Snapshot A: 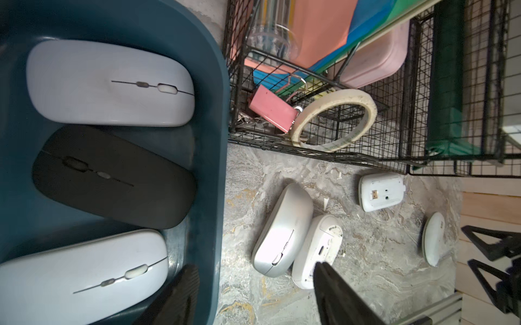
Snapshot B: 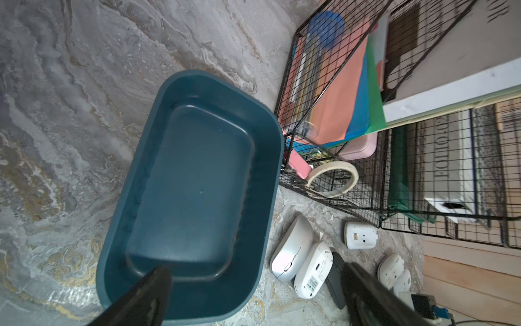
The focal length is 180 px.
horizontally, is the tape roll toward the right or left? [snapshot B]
Right
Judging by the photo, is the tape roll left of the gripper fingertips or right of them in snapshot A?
Right
